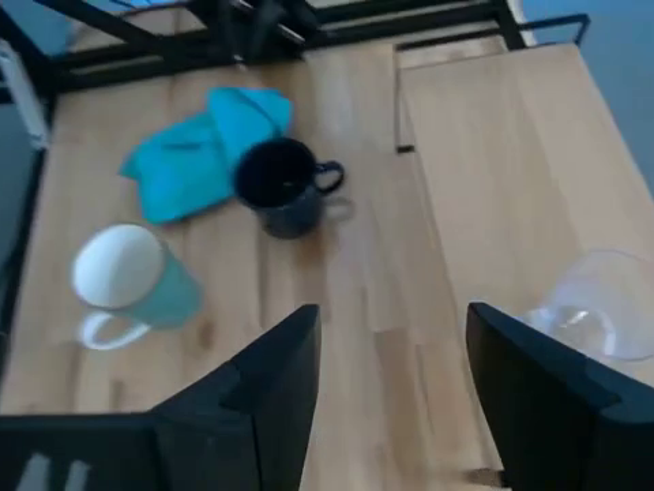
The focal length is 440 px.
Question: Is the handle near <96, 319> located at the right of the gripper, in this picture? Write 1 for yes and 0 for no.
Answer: 0

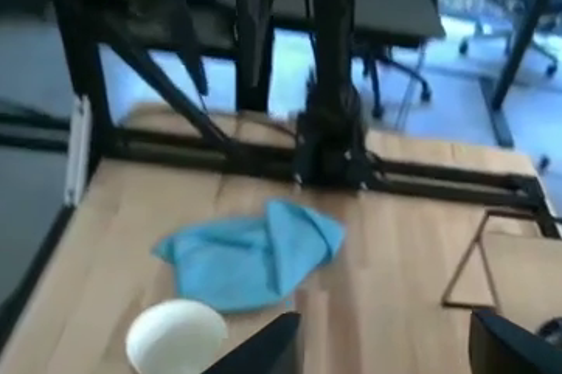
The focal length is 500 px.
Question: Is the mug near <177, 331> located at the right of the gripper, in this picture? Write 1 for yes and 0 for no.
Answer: 0

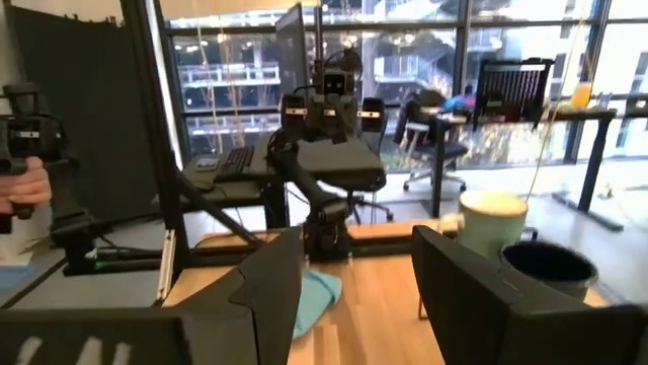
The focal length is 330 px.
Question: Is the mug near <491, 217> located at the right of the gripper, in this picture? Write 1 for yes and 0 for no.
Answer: 1

